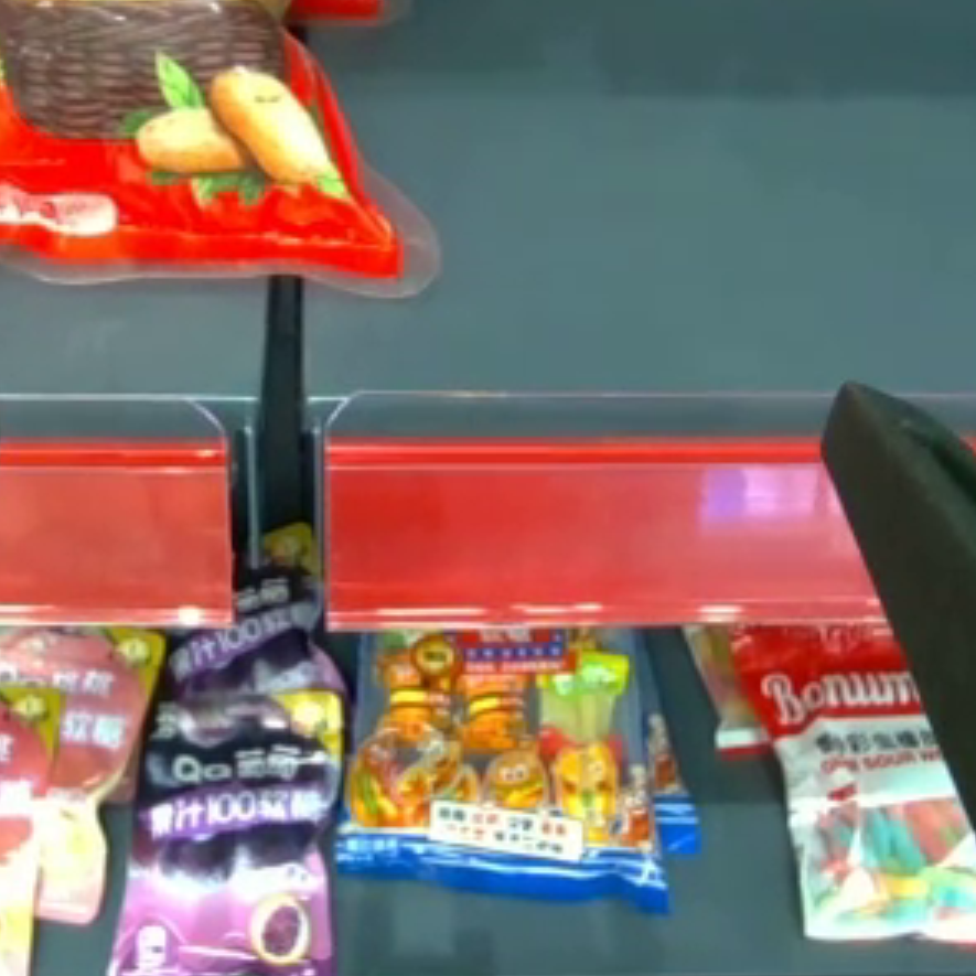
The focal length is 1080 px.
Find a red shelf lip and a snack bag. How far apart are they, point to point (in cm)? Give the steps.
Red shelf lip: pixel (494, 531), depth ≈ 21.9 cm
Snack bag: pixel (504, 769), depth ≈ 56.4 cm
Offset across the image ≈ 15.7 cm
Depth offset = 56.4 - 21.9 = 34.5 cm
Distance = √(offset across the image² + depth offset²) = √(15.7² + 34.5²) = 37.9 cm
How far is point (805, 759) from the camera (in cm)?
56.9
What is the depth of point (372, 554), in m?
0.222
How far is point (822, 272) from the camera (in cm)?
25.1
